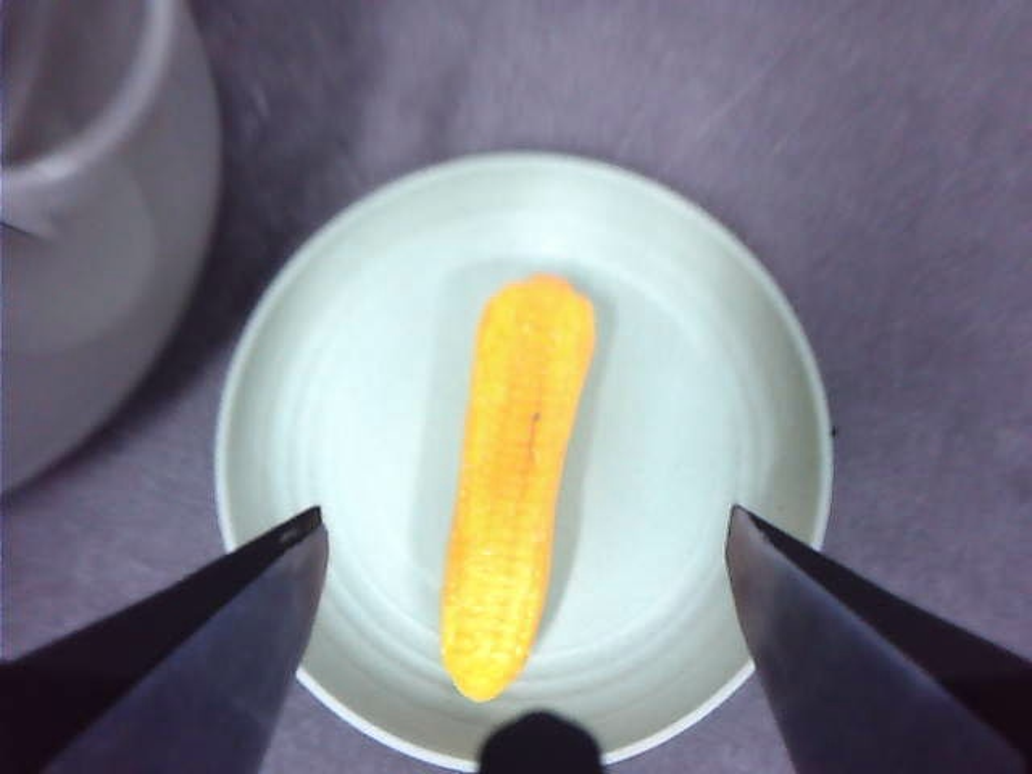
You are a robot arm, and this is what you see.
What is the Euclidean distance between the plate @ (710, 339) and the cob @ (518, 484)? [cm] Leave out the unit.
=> 9
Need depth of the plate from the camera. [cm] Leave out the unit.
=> 26
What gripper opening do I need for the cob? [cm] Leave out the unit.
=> 3
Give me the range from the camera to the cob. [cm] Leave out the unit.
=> 22
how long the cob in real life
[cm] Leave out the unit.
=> 13
